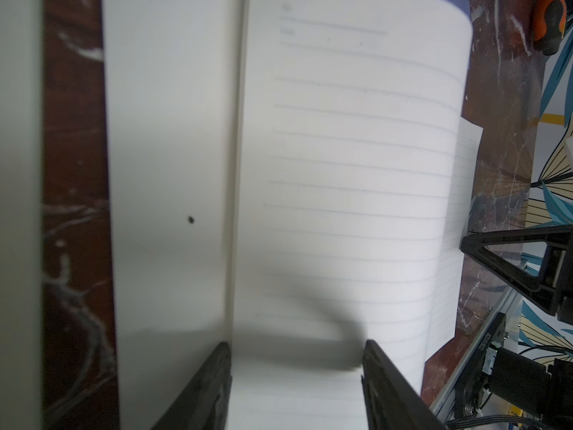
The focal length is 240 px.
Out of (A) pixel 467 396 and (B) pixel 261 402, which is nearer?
(B) pixel 261 402

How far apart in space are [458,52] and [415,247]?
0.239 ft

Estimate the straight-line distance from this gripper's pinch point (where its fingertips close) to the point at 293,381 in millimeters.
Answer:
12

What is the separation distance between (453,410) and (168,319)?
1.301 feet

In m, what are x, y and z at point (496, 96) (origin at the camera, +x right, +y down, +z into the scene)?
(0.242, -0.127, 0.266)

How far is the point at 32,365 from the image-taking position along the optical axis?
0.07 meters

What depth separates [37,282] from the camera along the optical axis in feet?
0.21

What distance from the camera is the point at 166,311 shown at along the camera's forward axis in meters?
0.08

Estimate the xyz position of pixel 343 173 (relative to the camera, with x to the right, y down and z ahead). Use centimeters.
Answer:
(2.1, -1.4, 8.7)

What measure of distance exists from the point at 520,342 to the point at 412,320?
0.76 meters

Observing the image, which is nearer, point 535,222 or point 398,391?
point 398,391

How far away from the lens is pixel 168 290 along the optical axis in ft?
0.27

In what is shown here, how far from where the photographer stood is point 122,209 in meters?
0.07

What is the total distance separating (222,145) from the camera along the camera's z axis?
83mm

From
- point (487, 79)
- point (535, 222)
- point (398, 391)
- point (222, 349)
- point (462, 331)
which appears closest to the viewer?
point (398, 391)

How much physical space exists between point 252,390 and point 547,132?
2.278 feet

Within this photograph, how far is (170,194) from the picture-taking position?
3.09 inches

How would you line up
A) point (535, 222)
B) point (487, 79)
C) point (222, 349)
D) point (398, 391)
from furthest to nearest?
point (535, 222), point (487, 79), point (222, 349), point (398, 391)

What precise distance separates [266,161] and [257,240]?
2.7 cm

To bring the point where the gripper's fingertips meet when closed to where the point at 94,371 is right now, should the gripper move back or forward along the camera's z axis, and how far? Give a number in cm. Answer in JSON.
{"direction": "back", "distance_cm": 2.2}

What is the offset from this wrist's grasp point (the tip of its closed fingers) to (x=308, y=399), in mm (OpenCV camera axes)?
(5, 19, 1)

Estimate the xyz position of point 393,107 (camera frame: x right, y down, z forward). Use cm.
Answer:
(3.8, -3.6, 8.5)

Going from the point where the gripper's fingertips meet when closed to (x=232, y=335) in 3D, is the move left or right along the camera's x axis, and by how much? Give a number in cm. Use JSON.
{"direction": "left", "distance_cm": 2.5}

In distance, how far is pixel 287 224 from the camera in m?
0.09

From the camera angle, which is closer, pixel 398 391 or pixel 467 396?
pixel 398 391

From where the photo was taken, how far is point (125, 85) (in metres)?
0.07

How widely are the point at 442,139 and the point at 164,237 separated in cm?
10.8
